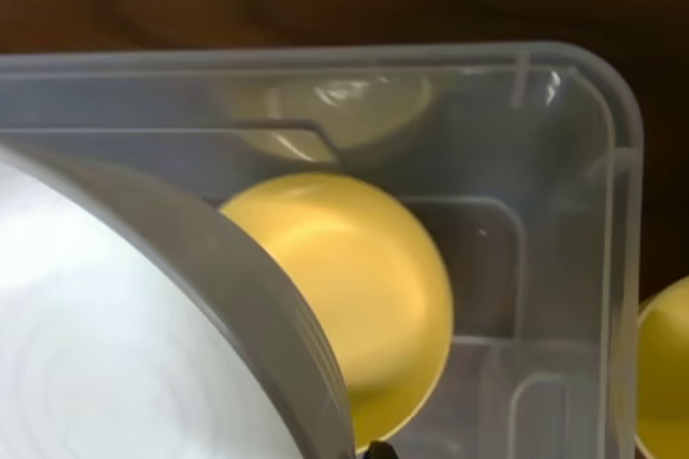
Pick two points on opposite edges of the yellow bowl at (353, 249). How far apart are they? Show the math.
True size ≈ 10.9 cm
Edges: (298, 175), (426, 398)
Size in pixels = sqrt((426 - 298)^2 + (398 - 175)^2) = 257 px
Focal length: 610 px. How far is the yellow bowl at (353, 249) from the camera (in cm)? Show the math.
Depth = focal length * true size / size in pixels = 610 * 10.9 / 257 = 25.9 cm
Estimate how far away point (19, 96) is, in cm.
20.7
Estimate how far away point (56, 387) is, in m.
0.131
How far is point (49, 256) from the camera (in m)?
0.122
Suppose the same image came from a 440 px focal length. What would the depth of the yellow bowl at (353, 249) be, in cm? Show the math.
Depth = focal length * true size / size in pixels = 440 * 10.9 / 257 = 18.7 cm
